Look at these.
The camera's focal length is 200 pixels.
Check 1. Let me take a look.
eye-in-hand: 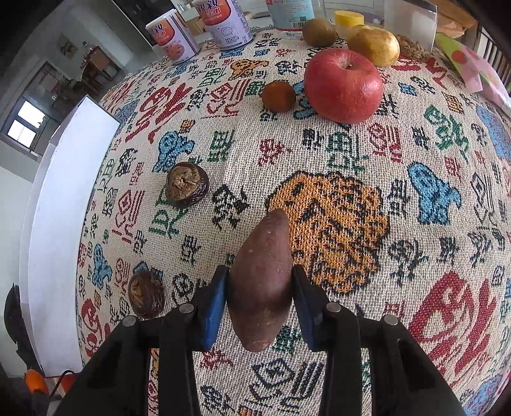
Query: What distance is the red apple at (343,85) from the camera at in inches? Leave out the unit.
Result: 3.9
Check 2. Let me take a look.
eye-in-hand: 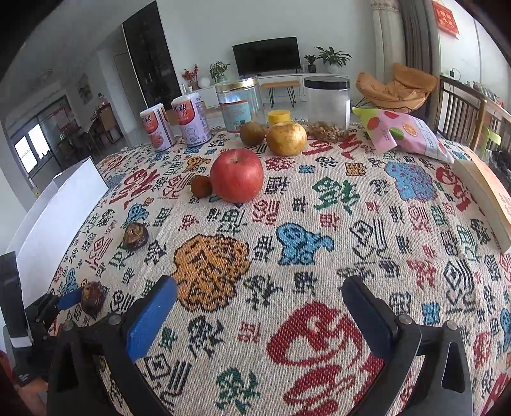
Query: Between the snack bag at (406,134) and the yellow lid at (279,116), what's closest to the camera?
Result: snack bag
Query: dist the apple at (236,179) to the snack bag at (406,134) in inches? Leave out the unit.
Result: 11.4
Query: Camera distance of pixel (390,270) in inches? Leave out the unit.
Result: 5.4
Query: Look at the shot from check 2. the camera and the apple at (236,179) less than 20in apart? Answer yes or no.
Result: yes
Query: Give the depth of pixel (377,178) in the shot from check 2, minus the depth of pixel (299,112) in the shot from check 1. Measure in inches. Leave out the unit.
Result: 3.0
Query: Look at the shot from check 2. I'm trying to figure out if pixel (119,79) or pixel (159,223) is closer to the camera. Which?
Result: pixel (159,223)
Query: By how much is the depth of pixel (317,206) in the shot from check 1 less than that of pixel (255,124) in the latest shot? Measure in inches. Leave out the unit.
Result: 7.7
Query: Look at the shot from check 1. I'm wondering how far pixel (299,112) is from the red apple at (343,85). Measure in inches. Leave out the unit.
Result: 2.4
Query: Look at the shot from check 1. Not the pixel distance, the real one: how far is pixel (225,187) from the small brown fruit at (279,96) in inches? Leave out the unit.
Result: 3.6
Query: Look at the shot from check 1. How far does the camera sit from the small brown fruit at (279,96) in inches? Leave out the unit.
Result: 5.6
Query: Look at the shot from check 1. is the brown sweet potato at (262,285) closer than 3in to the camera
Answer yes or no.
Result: no
